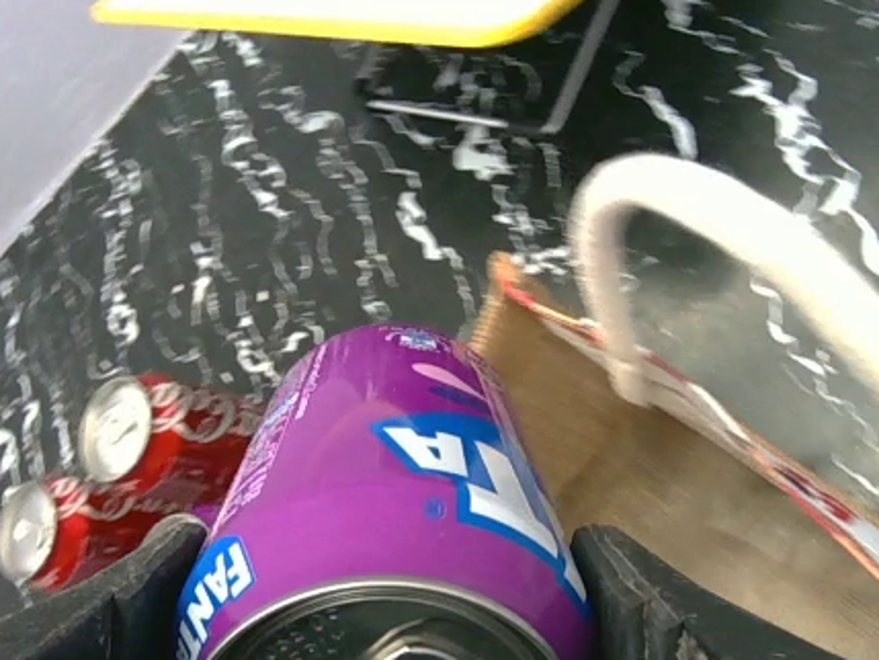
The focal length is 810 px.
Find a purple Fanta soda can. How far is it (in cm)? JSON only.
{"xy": [386, 630], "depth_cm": 10.3}
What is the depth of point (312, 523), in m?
0.11
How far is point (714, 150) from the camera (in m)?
0.38
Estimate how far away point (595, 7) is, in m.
0.43
